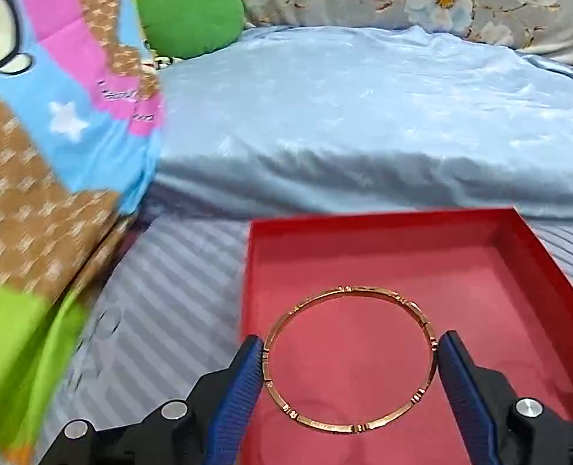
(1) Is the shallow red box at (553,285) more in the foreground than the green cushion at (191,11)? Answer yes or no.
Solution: yes
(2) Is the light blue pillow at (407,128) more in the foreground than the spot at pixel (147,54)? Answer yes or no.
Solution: yes
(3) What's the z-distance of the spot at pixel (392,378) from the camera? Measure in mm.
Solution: approx. 225 mm
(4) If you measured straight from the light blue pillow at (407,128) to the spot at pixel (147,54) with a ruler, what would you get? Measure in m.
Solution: approx. 0.565 m
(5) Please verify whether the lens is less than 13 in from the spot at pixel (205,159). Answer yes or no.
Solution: no
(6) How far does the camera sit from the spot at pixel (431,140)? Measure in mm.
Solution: approx. 426 mm
